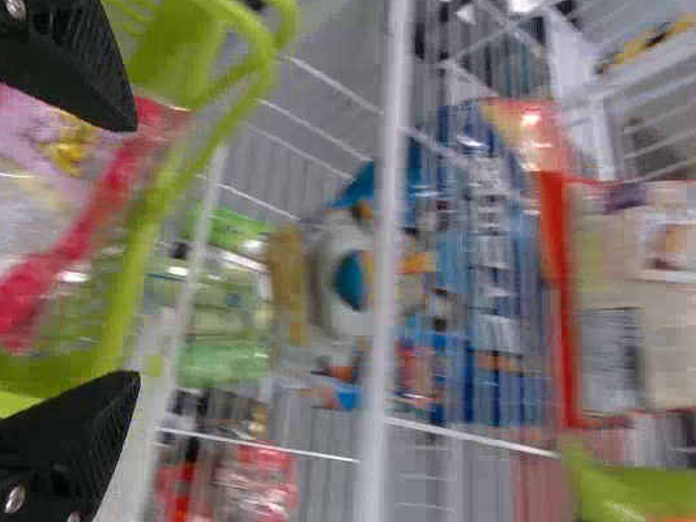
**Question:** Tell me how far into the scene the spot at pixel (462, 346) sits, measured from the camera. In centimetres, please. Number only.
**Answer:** 38.4

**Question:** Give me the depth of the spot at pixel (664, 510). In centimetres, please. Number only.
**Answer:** 26.6

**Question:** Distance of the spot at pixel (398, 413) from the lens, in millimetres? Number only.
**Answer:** 413

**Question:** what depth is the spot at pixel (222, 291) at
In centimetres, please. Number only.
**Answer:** 72.8

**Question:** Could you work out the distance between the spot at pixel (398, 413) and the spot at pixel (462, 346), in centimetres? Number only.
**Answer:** 7.8

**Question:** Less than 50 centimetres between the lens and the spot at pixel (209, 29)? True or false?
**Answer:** True

